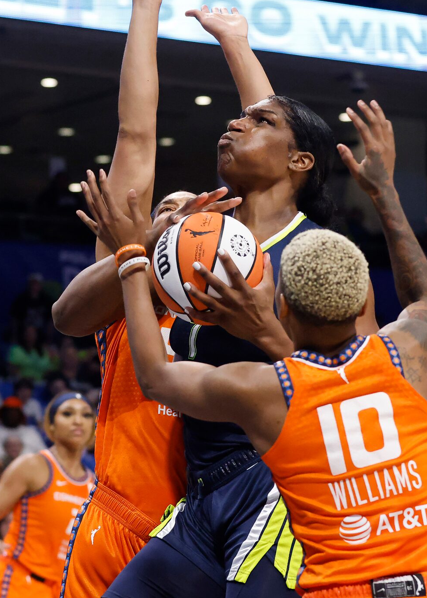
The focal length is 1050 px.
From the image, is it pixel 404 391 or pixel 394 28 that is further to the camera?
pixel 394 28

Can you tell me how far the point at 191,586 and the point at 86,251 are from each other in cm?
1232

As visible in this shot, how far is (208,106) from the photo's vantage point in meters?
17.0

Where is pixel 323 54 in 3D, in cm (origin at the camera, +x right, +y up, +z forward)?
(136, 301, 1296)

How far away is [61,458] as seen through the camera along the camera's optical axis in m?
6.86

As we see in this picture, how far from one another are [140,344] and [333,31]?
10973 mm

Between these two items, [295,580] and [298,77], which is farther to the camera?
[298,77]

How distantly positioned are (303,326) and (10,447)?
27.8 feet

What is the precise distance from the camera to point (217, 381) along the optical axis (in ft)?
8.25

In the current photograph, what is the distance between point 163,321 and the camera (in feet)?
11.8

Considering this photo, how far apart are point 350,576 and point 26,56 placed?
1230 cm

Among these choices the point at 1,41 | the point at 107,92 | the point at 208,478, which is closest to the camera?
the point at 208,478

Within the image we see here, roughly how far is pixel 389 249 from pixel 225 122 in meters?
15.5

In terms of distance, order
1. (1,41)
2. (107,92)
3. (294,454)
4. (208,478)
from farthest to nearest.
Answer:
(107,92) → (1,41) → (208,478) → (294,454)

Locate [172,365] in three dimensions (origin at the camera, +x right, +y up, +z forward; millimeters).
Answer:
(-104, -171, 2682)

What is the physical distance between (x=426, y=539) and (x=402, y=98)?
1424 centimetres

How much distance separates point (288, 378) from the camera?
2473mm

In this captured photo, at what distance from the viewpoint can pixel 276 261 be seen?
3.25 metres

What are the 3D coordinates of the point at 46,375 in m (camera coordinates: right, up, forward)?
(-2.08, -0.95, 13.07)

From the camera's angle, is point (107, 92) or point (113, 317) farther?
point (107, 92)

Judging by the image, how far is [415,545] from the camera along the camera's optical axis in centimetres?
241

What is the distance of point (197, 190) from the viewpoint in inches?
792

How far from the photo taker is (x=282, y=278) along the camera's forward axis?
2539 millimetres
